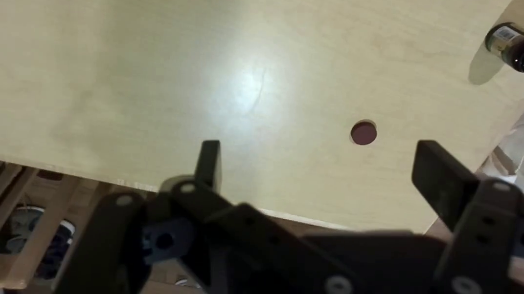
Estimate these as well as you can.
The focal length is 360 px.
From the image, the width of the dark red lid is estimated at 4.3 centimetres.
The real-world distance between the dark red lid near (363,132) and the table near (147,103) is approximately 34.9 centimetres.
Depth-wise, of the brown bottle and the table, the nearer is the brown bottle.
